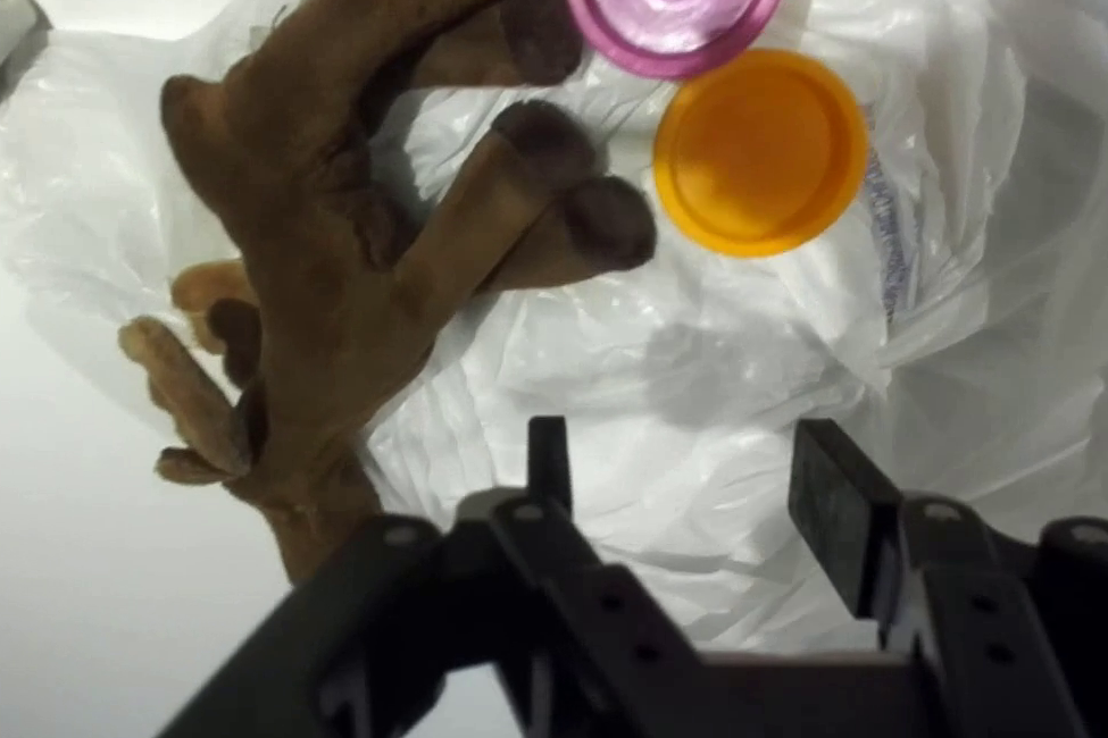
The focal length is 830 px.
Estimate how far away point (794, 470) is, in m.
0.17
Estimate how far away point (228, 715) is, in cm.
8.5
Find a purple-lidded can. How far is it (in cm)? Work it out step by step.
Pixel: (672, 0)
Edges: (573, 10), (773, 10)
Size in the image = 773 - 573 = 200 px
Actual size ~ 4.6 cm
Distance = focal length * actual size / size in the image = 830 * 4.6 / 200 = 19.1 cm
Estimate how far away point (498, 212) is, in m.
0.24
